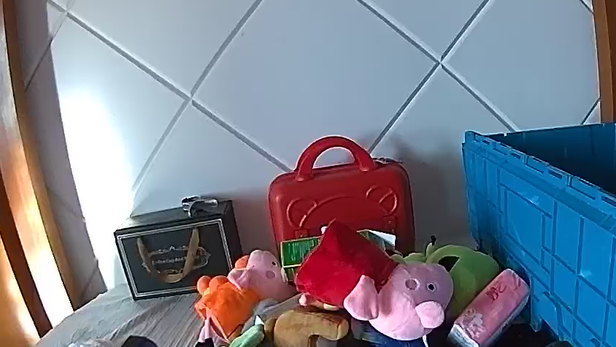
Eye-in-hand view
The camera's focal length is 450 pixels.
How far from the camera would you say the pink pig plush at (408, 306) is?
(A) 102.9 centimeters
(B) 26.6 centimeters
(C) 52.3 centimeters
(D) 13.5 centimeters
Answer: (C) 52.3 centimeters
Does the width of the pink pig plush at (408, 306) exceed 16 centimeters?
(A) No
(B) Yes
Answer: (A) No
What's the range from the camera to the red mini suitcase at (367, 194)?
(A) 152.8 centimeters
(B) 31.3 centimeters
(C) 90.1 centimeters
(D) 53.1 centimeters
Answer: (C) 90.1 centimeters
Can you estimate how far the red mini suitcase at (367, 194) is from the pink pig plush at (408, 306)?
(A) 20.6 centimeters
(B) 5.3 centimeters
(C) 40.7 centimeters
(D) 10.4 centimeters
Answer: (C) 40.7 centimeters
